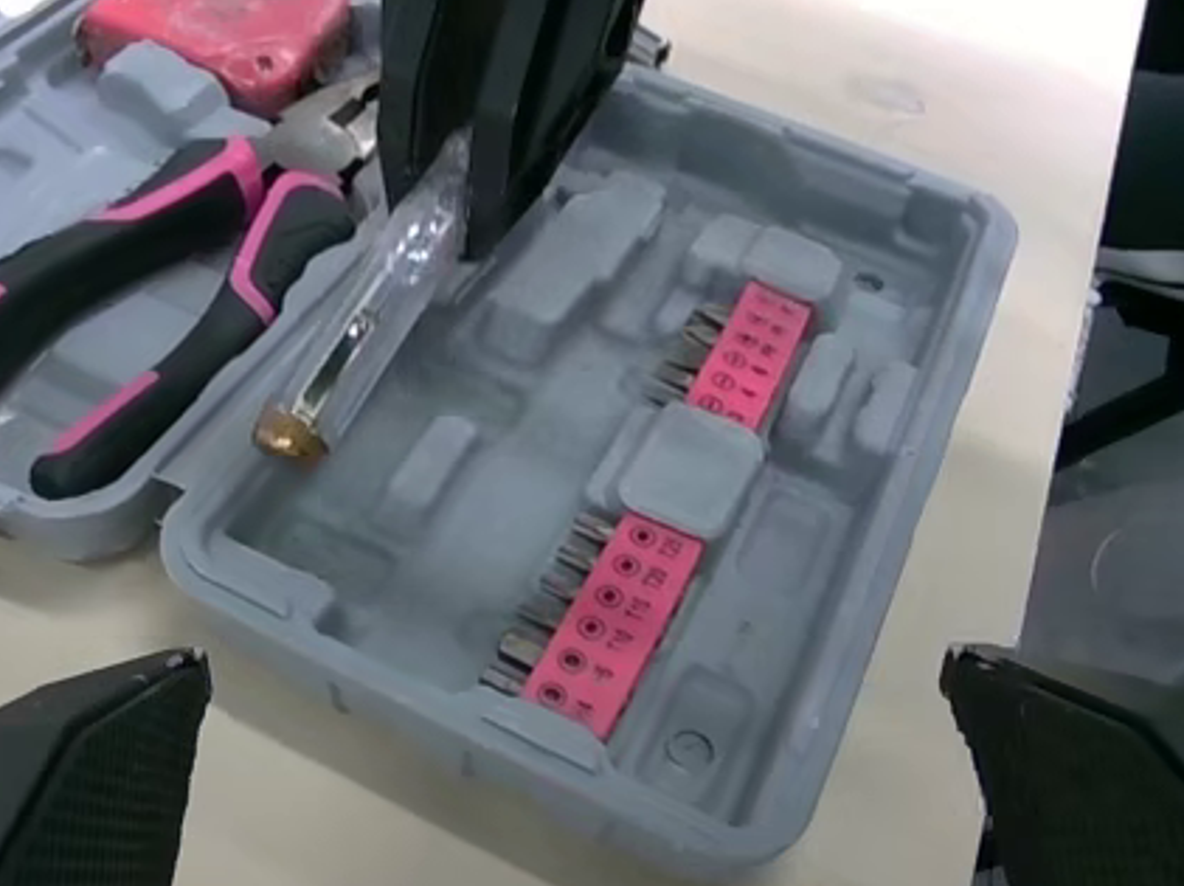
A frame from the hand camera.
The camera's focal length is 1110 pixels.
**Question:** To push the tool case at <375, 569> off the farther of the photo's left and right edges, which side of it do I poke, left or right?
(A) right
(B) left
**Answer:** B

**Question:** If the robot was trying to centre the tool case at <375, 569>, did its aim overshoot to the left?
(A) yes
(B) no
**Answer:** B

